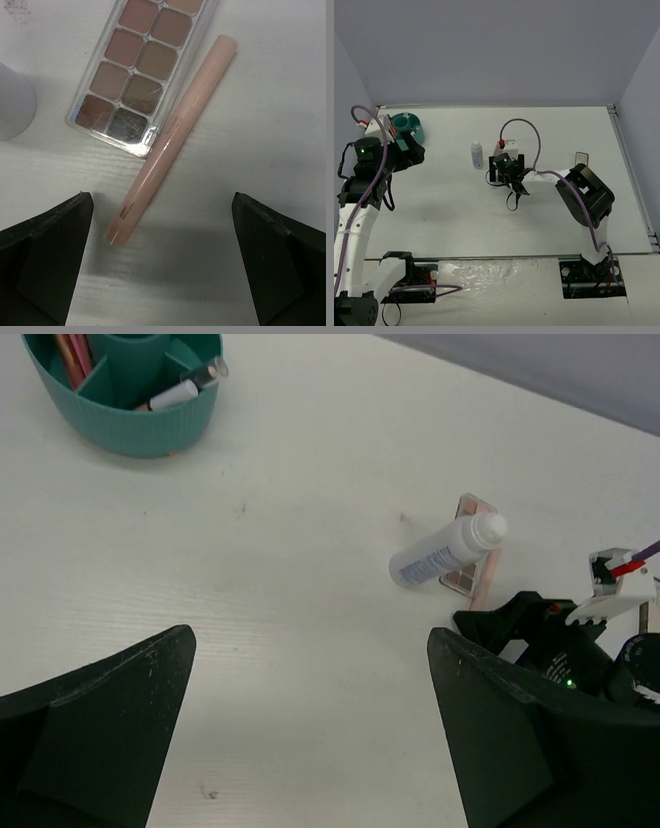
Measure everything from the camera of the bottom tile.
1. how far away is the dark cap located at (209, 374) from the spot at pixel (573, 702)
Around 0.34 m
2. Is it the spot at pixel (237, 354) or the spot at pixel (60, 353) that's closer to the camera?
The spot at pixel (60, 353)
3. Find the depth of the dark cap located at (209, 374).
Around 0.32 m
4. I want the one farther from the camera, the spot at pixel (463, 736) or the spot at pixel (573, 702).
The spot at pixel (463, 736)
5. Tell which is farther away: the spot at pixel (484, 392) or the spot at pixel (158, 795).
The spot at pixel (484, 392)
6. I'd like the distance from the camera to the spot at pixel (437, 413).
Around 0.54 m
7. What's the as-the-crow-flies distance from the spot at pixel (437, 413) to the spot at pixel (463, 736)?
Around 0.52 m
